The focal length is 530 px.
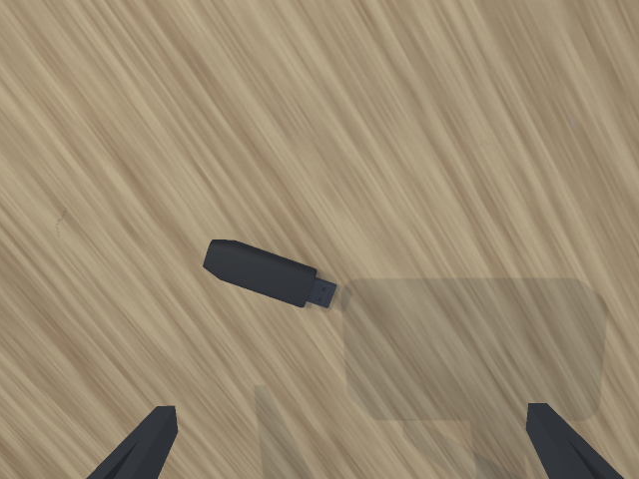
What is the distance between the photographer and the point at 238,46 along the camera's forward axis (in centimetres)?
14.1

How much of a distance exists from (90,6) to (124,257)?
0.070 m

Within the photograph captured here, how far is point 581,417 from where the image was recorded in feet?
0.555

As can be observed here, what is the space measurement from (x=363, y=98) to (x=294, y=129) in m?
0.021

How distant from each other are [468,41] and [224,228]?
0.281ft

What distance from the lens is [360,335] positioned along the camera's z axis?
0.165 metres

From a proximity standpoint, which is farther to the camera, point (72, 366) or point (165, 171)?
point (72, 366)

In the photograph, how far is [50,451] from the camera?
187 millimetres

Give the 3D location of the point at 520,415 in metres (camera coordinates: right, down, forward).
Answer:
(0.066, 0.058, 0.171)

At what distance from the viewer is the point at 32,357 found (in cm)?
17.6

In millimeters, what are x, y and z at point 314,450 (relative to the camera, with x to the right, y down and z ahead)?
(-2, 72, 180)

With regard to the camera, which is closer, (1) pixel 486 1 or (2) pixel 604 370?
(1) pixel 486 1

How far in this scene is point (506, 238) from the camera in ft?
0.500

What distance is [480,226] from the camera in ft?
0.498

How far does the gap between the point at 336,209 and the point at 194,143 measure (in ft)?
0.146

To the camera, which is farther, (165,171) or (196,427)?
(196,427)

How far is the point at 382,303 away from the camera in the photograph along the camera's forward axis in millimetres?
162

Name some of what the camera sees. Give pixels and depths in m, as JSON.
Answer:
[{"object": "plug", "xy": [267, 273], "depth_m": 0.153}]
